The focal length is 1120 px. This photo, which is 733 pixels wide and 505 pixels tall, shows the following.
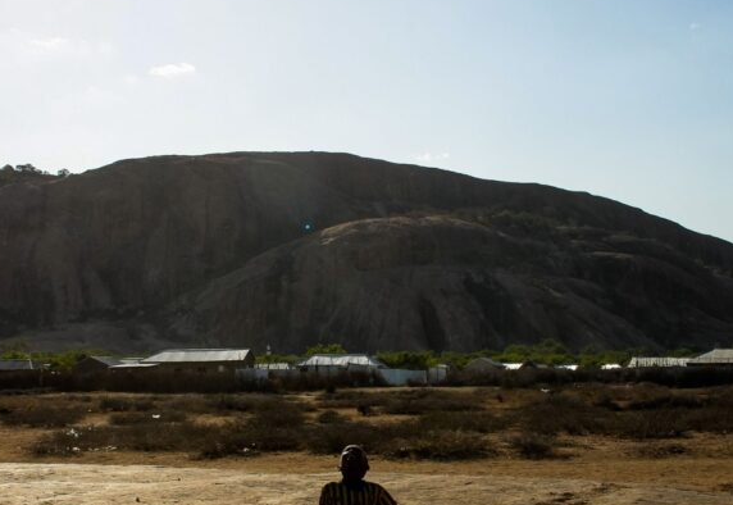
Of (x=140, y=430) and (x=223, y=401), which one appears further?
(x=223, y=401)

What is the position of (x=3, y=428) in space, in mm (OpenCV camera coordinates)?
(-11158, 5420, 33439)

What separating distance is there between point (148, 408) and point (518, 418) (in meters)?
15.3

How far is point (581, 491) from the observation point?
675 inches

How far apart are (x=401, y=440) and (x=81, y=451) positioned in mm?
7439

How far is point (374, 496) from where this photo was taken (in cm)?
710

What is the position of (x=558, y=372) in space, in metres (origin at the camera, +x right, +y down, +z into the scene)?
(10.14, 6.46, 61.03)

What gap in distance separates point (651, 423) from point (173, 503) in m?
16.6

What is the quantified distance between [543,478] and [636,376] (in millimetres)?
42310

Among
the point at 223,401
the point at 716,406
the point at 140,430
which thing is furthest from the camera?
the point at 223,401

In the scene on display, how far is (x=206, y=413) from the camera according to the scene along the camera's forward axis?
38913 millimetres

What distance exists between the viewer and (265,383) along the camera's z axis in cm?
5701

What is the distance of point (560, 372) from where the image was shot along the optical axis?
61455 mm

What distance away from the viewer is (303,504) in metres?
15.8

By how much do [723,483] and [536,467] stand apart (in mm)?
3918

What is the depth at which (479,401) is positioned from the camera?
42.8m

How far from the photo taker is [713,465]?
70.5 feet

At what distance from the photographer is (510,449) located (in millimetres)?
24752

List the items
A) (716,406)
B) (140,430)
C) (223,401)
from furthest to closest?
(223,401), (716,406), (140,430)

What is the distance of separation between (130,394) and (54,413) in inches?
716

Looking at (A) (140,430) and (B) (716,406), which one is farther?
(B) (716,406)

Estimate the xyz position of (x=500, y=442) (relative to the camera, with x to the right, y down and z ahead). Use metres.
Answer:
(3.06, 4.40, 26.11)
